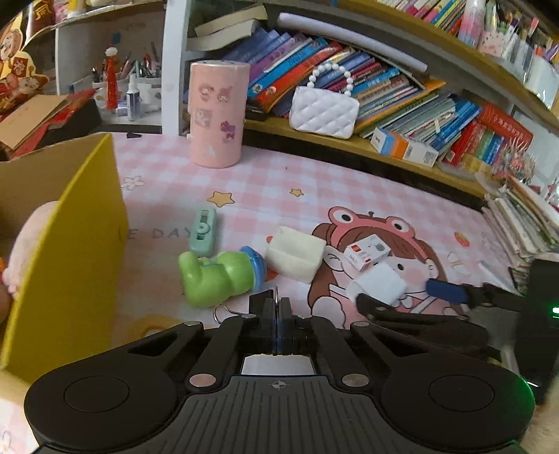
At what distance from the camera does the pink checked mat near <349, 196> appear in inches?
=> 15.9 inches
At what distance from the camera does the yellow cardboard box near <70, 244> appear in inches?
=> 4.9 inches
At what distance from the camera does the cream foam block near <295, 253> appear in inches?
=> 9.8 inches
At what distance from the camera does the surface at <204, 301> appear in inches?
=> 7.9 inches
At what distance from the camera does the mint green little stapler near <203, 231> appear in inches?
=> 10.4 inches
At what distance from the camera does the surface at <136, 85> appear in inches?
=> 18.2 inches
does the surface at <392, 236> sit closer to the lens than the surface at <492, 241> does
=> yep
